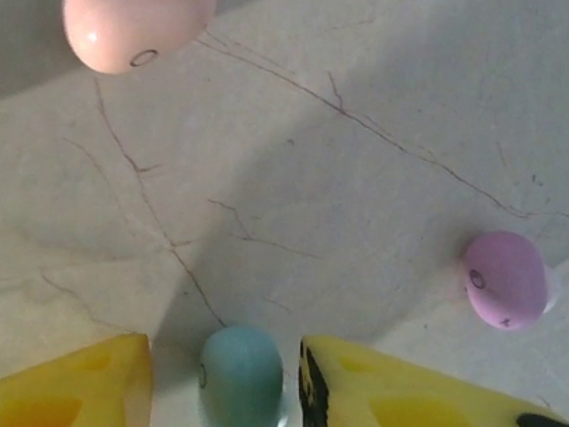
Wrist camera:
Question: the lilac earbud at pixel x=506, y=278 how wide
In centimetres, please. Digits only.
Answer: 2.0

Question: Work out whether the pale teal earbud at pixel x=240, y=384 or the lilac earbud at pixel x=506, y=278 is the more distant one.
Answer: lilac earbud

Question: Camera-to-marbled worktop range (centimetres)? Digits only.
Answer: 10.1

